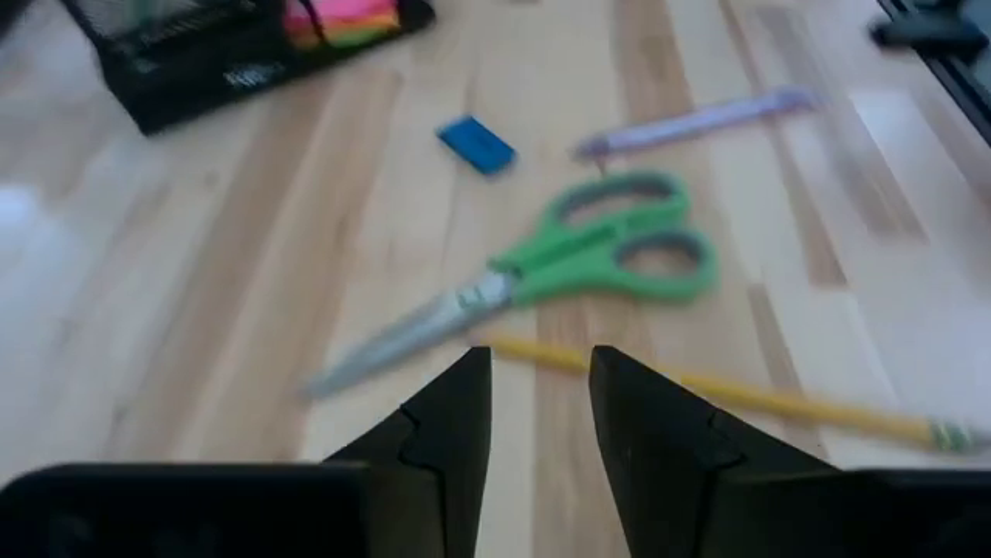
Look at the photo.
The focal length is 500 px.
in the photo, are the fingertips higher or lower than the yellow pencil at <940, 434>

higher

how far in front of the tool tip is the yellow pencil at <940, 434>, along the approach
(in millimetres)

51 mm

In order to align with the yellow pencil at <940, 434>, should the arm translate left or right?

right

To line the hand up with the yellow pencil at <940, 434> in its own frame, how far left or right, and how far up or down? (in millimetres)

right 146 mm and down 54 mm

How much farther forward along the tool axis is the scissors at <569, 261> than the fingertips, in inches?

5 in

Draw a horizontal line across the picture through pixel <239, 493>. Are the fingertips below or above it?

above

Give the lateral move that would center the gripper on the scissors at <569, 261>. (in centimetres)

right 2 cm

